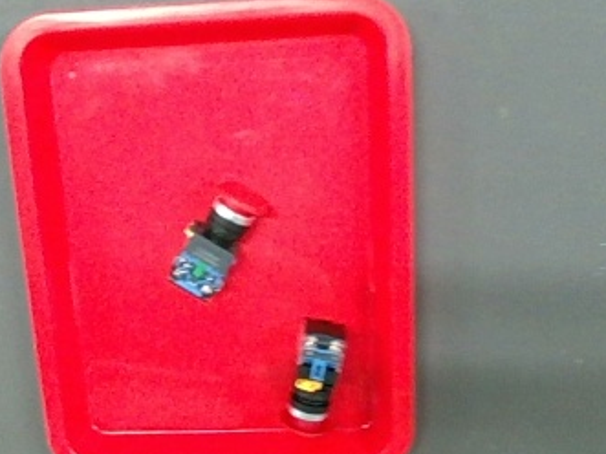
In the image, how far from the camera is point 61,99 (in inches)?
19.07

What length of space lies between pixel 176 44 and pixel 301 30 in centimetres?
8.5

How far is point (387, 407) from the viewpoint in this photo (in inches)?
20.30

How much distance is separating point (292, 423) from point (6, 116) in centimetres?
29.0

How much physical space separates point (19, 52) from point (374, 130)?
241 mm

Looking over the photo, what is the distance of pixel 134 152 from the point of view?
493 millimetres

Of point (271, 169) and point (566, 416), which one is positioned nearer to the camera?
point (271, 169)

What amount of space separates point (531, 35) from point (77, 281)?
358 millimetres

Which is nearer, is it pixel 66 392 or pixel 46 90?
pixel 46 90

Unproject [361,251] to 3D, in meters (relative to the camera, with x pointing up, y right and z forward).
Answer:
(-0.018, 0.041, 0.507)

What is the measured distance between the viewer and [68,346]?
1.683 feet

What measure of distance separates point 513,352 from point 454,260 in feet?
0.27

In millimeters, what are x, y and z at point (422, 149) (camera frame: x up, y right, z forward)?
(53, 81, 494)

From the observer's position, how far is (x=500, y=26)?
1.569ft

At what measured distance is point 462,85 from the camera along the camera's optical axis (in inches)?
19.11

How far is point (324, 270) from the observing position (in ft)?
1.67

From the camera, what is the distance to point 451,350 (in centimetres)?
52.2

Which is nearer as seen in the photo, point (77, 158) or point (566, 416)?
point (77, 158)

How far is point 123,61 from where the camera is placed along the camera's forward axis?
0.48m

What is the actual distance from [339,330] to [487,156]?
157mm

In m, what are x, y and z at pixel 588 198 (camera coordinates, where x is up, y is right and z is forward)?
(0.019, 0.195, 0.501)
